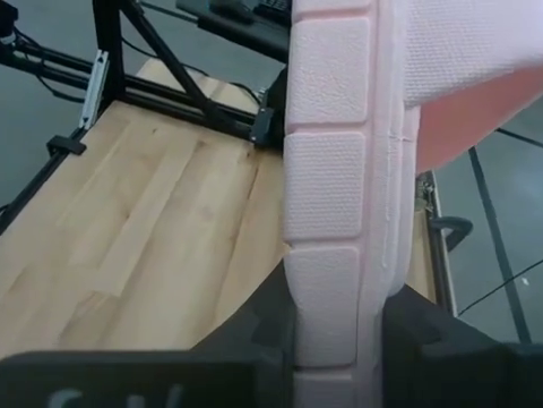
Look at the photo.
What is the true 3D distance from point 345,98 to point 290,189 (cm)? Tell me briefly.
They're about 2.4 centimeters apart.
Estimate the real-world distance between point 296,193 and point 206,315. (in cm) Tell me briefly.
51.5 centimeters
Nearer to camera: point 345,98, or point 206,315? Tell me briefly.
Point 345,98, by the look of it.
Point 15,115 is how far from the camera (cm)? Tell me briefly.
Depth: 183.1 centimeters.
